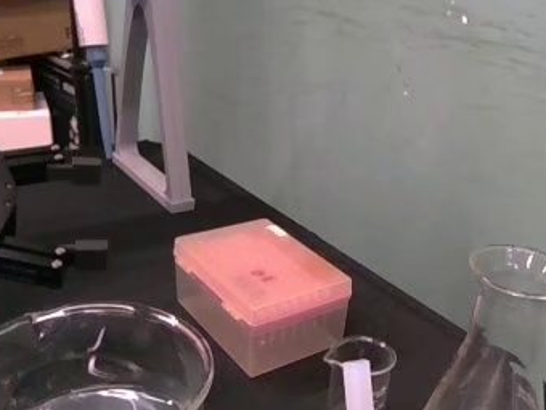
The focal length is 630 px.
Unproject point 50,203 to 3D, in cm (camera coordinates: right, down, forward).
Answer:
(-22.8, -0.1, 68.3)

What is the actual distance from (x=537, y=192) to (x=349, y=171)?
0.351 m

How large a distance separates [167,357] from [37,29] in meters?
1.715

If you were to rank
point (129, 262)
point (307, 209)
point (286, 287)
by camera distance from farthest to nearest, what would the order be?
point (307, 209), point (129, 262), point (286, 287)

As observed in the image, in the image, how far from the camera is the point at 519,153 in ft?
2.373

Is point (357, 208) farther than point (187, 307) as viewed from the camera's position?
Yes

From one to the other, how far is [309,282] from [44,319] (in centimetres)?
20.3

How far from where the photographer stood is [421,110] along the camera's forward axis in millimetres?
849

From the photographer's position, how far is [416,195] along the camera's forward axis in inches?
34.84

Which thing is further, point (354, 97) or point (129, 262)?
point (354, 97)

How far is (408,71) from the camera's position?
0.856m

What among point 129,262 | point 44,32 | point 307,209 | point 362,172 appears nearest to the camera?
point 129,262

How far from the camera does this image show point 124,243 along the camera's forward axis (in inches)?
23.88

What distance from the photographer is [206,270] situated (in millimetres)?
454

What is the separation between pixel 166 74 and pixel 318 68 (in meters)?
0.435

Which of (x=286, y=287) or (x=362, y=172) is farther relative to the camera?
(x=362, y=172)

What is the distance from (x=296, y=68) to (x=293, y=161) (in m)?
0.165

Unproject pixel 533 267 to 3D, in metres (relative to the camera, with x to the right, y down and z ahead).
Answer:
(0.116, 0.028, 0.271)

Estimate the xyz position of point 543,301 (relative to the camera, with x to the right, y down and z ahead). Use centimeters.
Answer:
(11.1, 4.0, 24.9)

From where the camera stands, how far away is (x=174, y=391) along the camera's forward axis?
0.280 m

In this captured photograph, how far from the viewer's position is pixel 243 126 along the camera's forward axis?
4.168 ft

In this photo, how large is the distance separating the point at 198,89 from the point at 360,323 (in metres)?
0.997

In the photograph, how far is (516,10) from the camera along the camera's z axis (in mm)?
693
